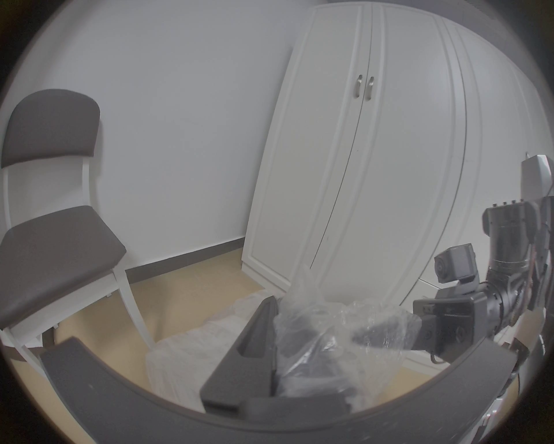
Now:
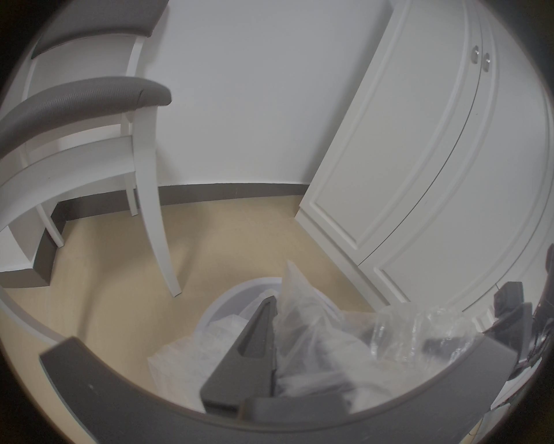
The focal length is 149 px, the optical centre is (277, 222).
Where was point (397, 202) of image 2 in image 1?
[306, 243]
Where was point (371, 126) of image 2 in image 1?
[275, 188]
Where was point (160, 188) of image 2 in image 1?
[126, 271]
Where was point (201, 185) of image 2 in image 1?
[156, 262]
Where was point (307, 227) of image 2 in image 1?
[252, 275]
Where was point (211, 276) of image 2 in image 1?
[179, 334]
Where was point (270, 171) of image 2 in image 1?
[212, 236]
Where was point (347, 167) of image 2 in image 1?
[266, 224]
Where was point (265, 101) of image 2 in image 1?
[192, 186]
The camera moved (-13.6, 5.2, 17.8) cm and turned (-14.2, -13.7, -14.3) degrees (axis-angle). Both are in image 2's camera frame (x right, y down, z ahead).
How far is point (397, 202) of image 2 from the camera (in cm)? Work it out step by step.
Match in image 1: (306, 243)
Lens distortion: too large to triangulate
Depth ≈ 40.9 cm
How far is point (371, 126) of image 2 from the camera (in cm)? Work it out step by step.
Match in image 1: (275, 188)
Lens distortion: too large to triangulate
Depth ≈ 41.9 cm
